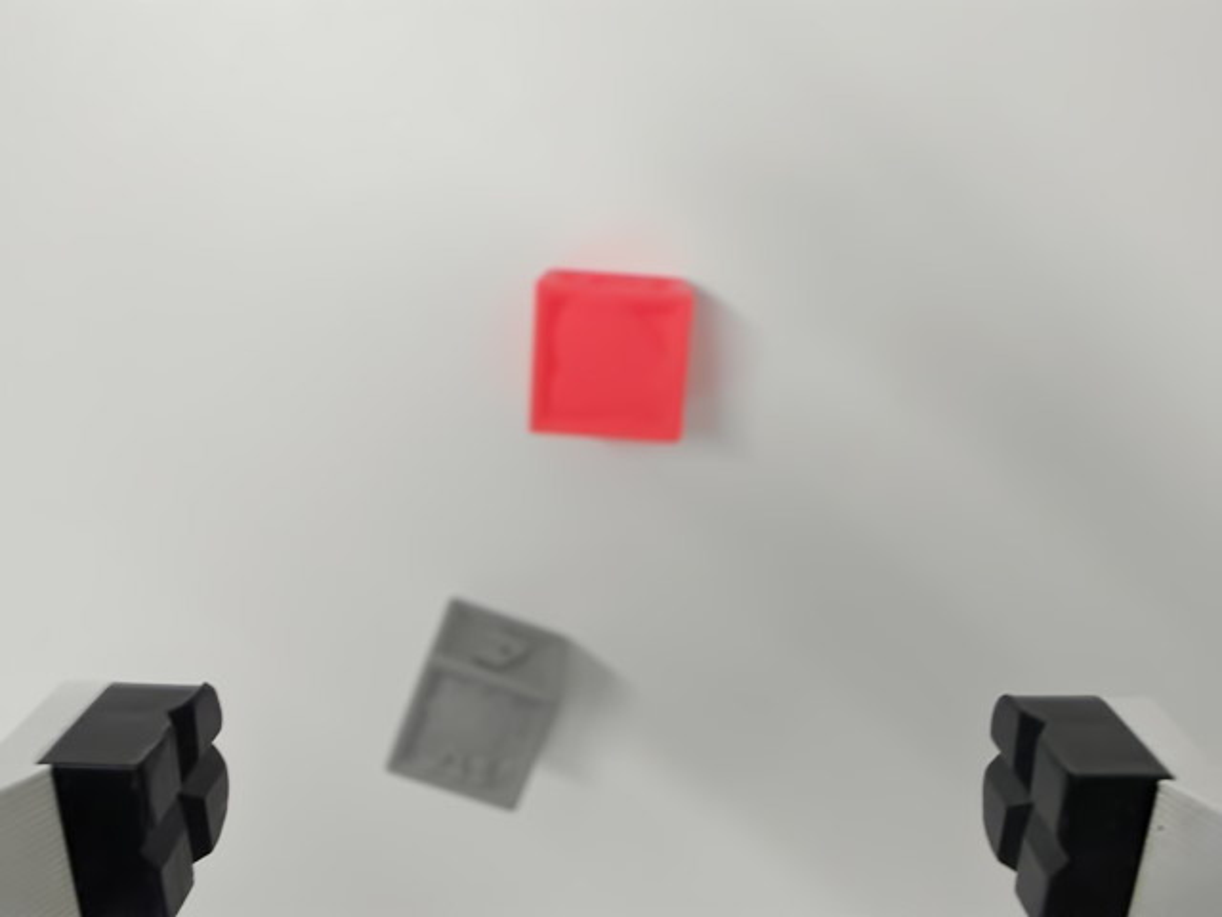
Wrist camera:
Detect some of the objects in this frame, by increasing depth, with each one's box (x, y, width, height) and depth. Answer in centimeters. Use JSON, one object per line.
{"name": "red cube", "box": [531, 271, 164, 170], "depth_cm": 33.7}
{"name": "gray block", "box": [390, 600, 177, 208], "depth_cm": 37.3}

